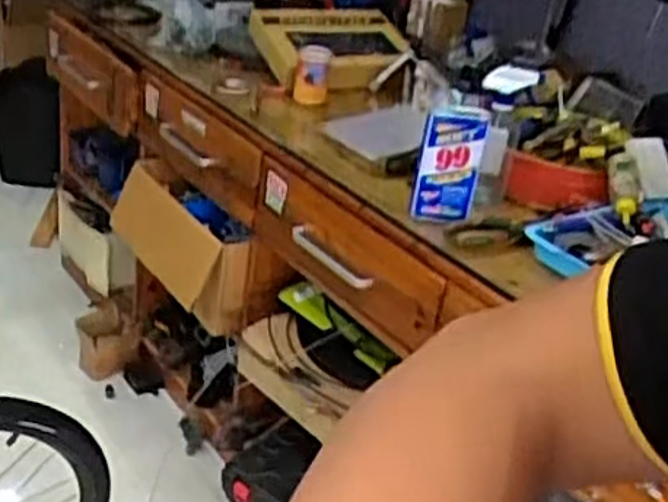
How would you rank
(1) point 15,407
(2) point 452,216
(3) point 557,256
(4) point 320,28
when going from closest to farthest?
(1) point 15,407
(3) point 557,256
(2) point 452,216
(4) point 320,28

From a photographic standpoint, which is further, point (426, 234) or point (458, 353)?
point (426, 234)

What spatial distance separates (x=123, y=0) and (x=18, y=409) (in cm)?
113.1

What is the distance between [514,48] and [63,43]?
108.2 centimetres

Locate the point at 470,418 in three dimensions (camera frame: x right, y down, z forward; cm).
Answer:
(4.8, 5.9, 32.7)

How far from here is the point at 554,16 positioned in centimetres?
227.9

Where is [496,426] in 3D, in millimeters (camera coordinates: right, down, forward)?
(56, 61, 321)

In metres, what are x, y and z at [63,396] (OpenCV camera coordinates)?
(-0.667, 0.358, 2.177)

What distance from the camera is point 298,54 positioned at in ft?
6.180

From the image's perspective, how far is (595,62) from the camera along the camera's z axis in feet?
6.761

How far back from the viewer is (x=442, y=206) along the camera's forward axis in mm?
1457

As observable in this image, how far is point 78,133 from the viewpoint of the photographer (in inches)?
92.60

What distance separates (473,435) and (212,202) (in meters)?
1.612

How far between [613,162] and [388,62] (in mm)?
645

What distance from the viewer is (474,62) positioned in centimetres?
210.2

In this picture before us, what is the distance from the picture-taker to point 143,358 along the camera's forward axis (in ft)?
7.208

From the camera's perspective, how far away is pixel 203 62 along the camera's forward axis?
195.5 cm

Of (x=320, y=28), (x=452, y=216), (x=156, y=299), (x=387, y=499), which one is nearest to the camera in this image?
(x=387, y=499)

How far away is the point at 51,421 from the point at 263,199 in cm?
58.1

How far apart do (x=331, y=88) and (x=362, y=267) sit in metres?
0.545

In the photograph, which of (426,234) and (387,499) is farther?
(426,234)

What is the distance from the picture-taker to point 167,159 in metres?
2.072

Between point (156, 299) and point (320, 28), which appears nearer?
point (320, 28)
